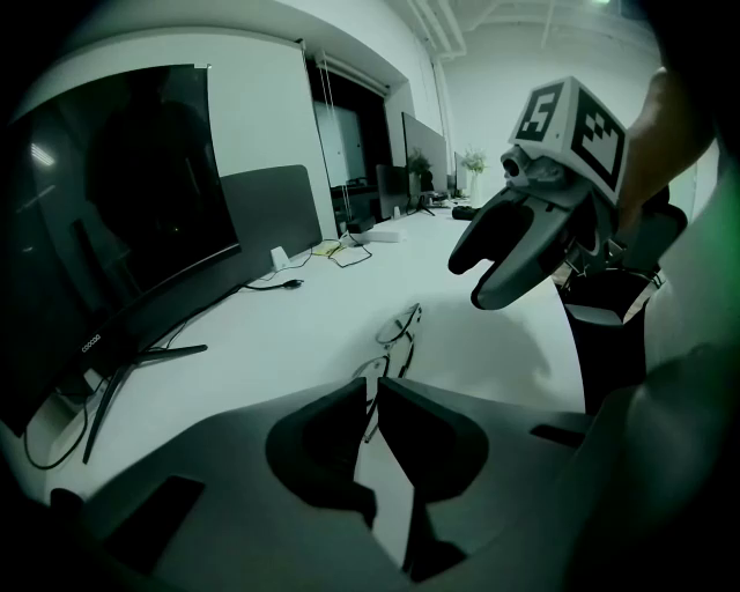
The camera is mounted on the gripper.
Q: Could you estimate how far the surface at (x=340, y=147) is from the camera?
A. 49 centimeters
B. 72 centimeters
C. 34 centimeters
D. 105 centimeters
A: D
Q: which is deeper the surface at (x=450, y=251) or the surface at (x=448, y=377)
A. the surface at (x=448, y=377)
B. the surface at (x=450, y=251)
A: B
Q: How far off is the surface at (x=473, y=387) from whoever took this picture?
A. 30 centimeters
B. 14 centimeters
A: B
